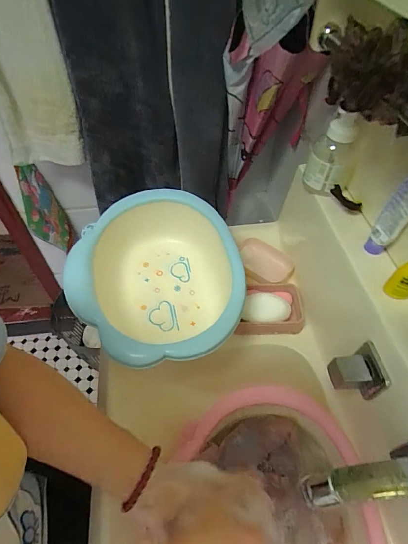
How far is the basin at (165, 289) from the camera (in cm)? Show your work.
Edges: (62, 277), (245, 278)
Physical size: about 31.1 cm
Size in pixels = sqrt((245 - 62)^2 + (278 - 277)^2) = 183 px
Focal length: about 340 px
Depth = focal length * physical size / size in pixels = 340 * 31.1 / 183 = 57.8 cm
